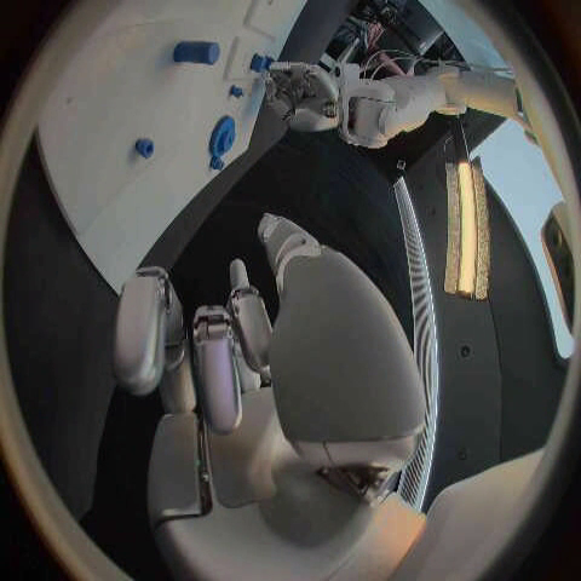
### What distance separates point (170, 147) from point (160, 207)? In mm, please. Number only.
71

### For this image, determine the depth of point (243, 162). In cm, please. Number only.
42.1

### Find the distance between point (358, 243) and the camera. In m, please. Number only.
1.294

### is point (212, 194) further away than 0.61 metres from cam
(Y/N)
N

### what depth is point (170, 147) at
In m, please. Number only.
0.133

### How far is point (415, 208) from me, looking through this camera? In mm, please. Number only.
1925

